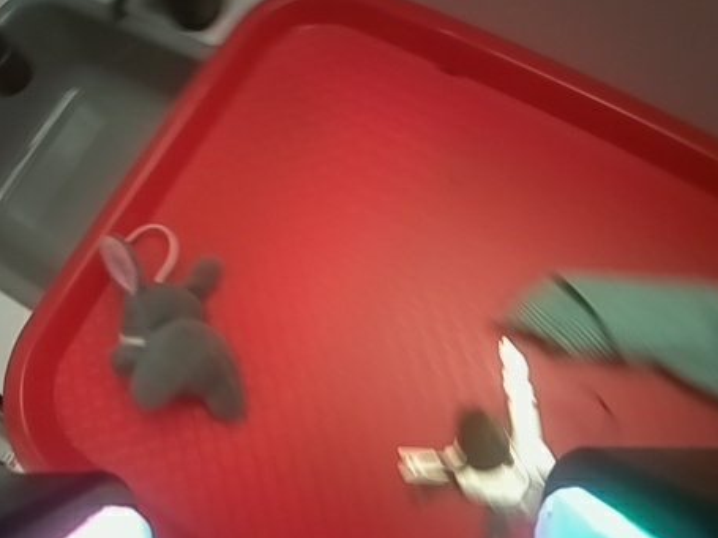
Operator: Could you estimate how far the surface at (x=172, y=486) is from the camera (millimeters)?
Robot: 223 mm.
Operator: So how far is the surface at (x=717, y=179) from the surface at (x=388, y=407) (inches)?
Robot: 7.7 in.
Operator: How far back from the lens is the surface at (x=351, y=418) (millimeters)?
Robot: 231 mm.
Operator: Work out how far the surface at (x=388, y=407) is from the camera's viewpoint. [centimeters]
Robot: 23.2 cm.
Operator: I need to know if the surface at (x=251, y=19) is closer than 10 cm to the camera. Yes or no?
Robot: No.
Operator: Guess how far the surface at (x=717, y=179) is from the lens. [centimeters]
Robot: 25.6 cm.
